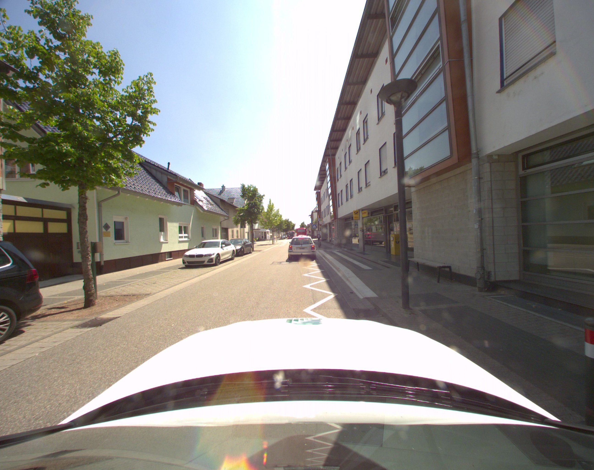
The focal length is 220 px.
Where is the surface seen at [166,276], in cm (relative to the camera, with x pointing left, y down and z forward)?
(567, 179, 932)

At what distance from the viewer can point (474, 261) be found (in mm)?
5285

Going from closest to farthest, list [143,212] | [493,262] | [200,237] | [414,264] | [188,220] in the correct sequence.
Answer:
[493,262]
[414,264]
[143,212]
[188,220]
[200,237]

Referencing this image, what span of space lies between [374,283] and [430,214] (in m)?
3.00

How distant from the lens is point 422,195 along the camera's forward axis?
24.9 ft

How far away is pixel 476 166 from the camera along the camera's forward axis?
16.6 feet

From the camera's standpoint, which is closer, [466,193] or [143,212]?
[466,193]

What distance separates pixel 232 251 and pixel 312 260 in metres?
5.71

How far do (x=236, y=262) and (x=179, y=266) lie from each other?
319 centimetres

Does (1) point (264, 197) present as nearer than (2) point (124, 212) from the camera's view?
No

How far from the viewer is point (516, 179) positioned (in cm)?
494

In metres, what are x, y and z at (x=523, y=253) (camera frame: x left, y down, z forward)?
(-4.93, 0.43, 4.93)

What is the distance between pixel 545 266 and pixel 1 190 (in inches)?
603

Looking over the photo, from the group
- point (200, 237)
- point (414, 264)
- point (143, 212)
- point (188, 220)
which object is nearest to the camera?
point (414, 264)

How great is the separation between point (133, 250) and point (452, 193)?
1507 centimetres

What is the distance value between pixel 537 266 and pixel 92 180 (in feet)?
34.5

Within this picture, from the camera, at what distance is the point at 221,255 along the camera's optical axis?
1297 centimetres

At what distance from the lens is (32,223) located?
28.3 feet

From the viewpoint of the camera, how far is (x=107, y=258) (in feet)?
35.1

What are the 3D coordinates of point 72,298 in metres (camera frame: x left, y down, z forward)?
(6.38, 1.78, 6.21)

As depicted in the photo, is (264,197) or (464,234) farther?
(264,197)

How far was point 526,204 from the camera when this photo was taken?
4970 mm

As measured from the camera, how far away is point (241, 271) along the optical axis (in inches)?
385
